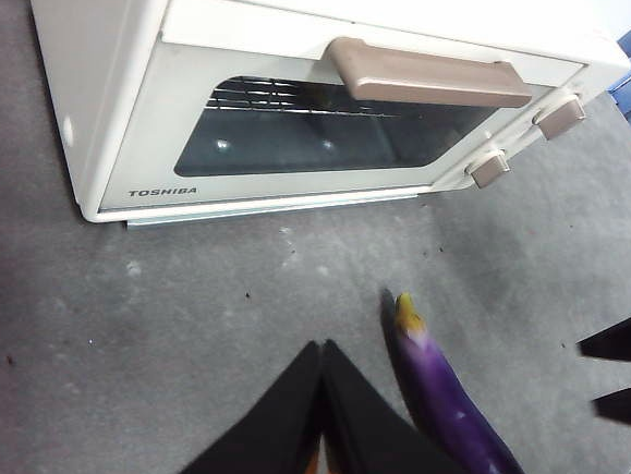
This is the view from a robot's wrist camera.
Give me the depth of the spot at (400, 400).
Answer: The camera is 15 inches from the spot at (400, 400).
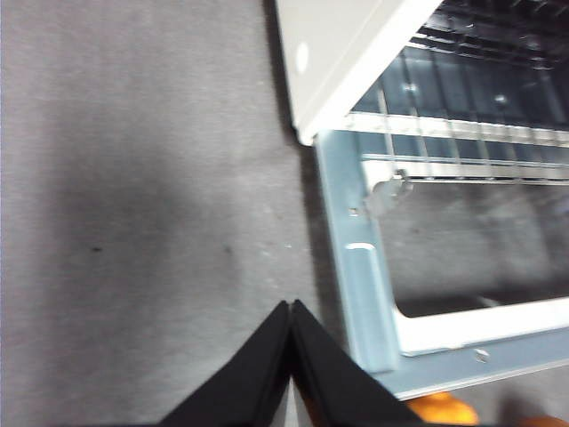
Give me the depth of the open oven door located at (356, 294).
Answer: The camera is 9 inches from the open oven door located at (356, 294).
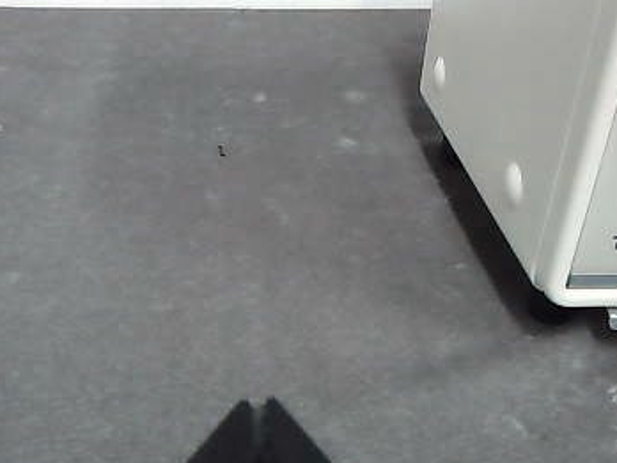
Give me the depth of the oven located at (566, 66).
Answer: The camera is 12 inches from the oven located at (566, 66).
